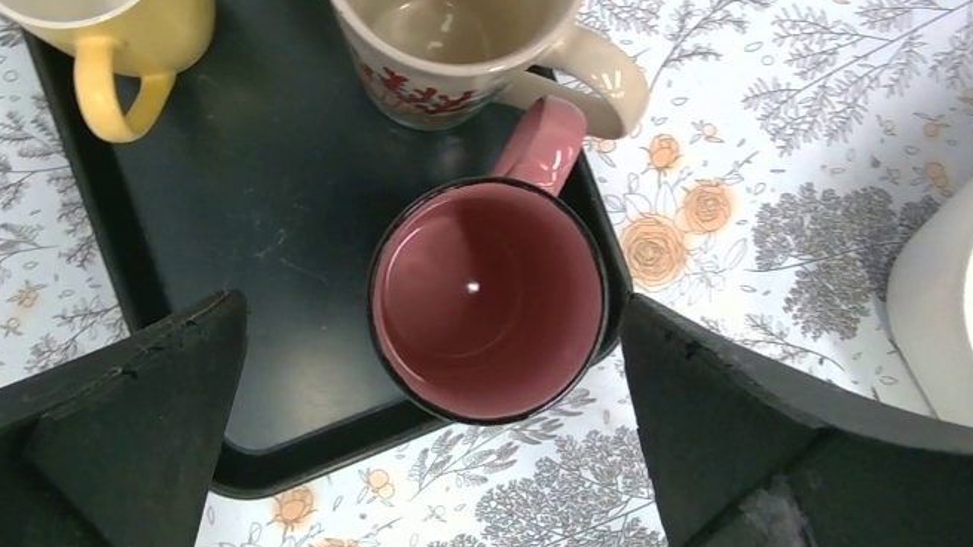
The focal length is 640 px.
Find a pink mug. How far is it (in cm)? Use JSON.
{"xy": [489, 271], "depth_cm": 33.3}
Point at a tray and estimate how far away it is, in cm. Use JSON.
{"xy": [248, 201], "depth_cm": 33.5}
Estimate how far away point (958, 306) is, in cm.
28.5
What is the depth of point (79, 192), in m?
0.30
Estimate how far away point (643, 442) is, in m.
0.13
